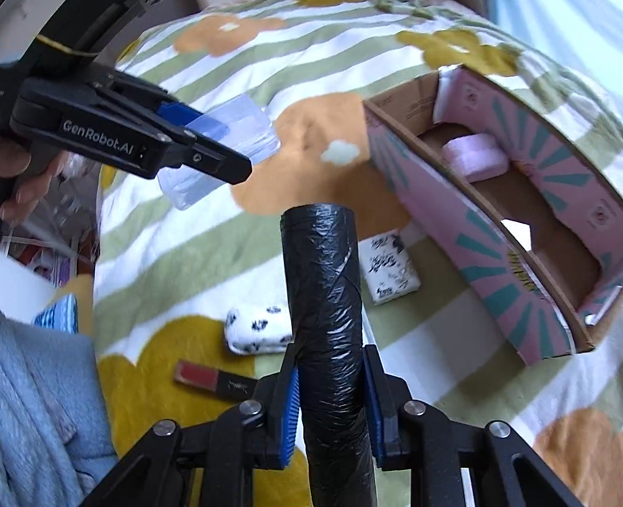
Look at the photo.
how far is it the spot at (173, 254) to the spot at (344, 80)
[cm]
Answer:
38.6 cm
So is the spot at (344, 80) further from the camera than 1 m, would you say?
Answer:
No
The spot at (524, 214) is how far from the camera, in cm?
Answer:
26.8 cm
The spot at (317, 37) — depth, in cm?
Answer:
50.6 cm
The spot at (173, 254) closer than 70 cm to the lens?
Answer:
Yes
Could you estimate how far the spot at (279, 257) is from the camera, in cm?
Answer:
30.1 cm
